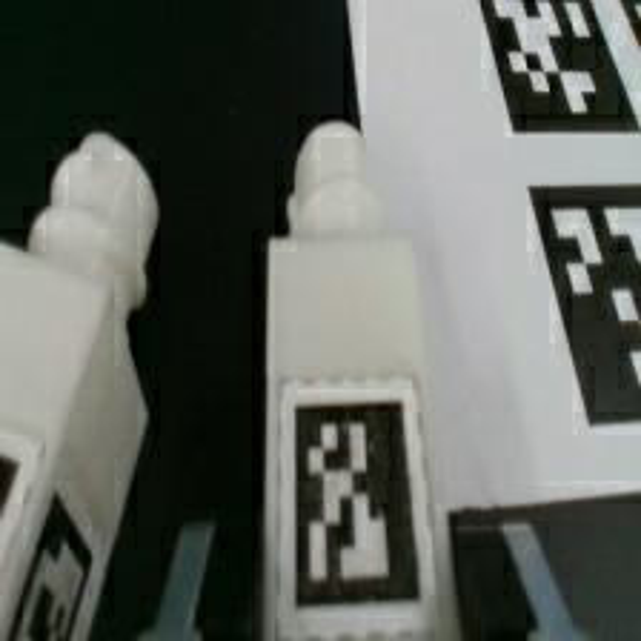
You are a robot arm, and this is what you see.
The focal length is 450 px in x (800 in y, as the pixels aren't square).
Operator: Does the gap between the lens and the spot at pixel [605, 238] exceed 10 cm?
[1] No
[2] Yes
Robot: [2]
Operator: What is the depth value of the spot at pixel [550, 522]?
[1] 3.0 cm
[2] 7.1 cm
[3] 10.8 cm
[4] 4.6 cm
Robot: [3]
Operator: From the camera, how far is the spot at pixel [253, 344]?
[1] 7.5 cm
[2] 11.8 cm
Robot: [2]
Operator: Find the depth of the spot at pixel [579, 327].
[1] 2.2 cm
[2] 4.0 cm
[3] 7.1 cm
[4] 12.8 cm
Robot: [4]
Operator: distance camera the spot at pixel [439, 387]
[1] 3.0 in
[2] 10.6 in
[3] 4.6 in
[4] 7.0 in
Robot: [3]
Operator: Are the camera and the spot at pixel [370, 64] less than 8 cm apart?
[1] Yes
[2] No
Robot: [2]
